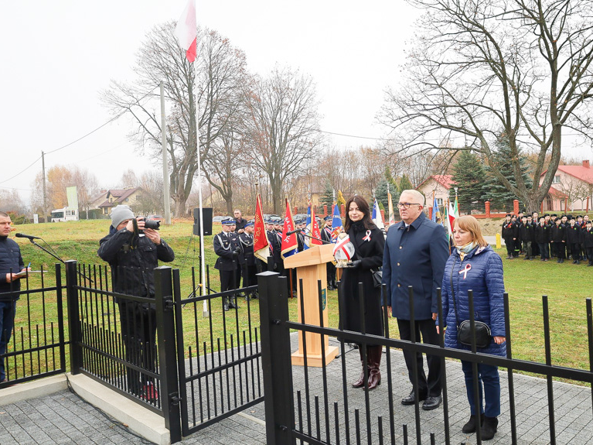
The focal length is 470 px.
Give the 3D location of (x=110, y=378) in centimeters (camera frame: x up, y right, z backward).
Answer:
(-159, -190, -482)

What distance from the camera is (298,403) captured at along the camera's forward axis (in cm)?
244

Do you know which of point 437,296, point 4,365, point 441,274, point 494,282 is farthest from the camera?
point 4,365

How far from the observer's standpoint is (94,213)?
181ft

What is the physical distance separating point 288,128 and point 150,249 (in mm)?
40374

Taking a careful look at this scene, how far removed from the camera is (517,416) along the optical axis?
13.2ft

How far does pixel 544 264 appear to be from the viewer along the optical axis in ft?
60.4

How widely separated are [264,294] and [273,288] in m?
0.07

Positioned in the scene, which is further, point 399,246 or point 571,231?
point 571,231

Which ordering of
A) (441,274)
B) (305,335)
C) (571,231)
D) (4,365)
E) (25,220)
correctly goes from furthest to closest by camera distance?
(25,220) → (571,231) → (4,365) → (441,274) → (305,335)

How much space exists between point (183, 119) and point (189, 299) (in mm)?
31634

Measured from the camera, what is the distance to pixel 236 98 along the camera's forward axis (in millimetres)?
33412

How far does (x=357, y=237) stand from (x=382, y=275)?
61cm

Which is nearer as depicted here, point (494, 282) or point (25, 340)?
point (494, 282)

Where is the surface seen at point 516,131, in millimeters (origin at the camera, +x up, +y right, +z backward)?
(4983, 12135, -25414)

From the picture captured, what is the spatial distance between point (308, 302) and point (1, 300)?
3.53m

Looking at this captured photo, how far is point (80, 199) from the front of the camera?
76.1m

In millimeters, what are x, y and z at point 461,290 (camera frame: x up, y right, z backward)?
(-542, 1319, -3687)

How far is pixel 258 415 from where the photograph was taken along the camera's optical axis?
4470mm

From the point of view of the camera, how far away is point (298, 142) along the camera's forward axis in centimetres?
4419

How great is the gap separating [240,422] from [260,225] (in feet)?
23.4

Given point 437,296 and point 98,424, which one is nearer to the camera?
point 437,296

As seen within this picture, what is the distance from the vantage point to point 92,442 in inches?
156
